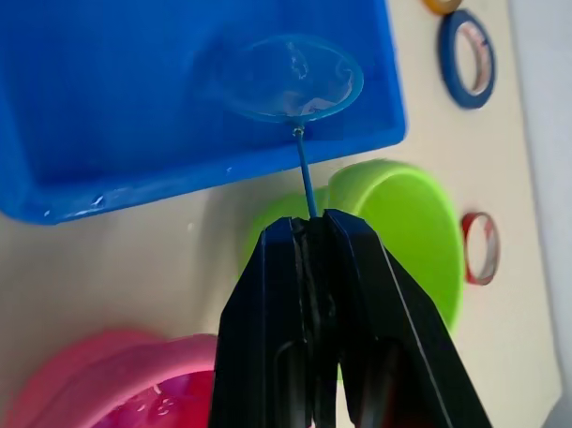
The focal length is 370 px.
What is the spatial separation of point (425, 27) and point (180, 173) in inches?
13.02

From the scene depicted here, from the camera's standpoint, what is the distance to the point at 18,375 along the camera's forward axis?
14.0 cm

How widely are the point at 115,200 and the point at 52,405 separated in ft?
0.242

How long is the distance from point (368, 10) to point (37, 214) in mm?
200

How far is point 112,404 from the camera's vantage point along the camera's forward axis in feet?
0.388

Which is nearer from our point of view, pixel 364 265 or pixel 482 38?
pixel 364 265

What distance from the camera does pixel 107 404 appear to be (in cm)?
11.7

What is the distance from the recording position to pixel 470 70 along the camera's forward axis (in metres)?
0.416

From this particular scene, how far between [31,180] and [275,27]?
0.586 ft

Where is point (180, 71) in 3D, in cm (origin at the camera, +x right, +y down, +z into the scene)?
(-5.8, -7.8, 20.0)

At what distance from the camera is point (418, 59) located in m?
0.356

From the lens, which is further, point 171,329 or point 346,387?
point 171,329

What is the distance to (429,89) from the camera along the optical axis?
0.367m

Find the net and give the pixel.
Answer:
(290, 79)

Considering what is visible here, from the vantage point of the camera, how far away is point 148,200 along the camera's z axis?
0.145 meters

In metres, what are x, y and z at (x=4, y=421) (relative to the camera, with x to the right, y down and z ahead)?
(-0.105, 0.078, 0.135)

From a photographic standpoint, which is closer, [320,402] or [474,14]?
[320,402]

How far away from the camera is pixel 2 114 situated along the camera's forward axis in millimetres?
110
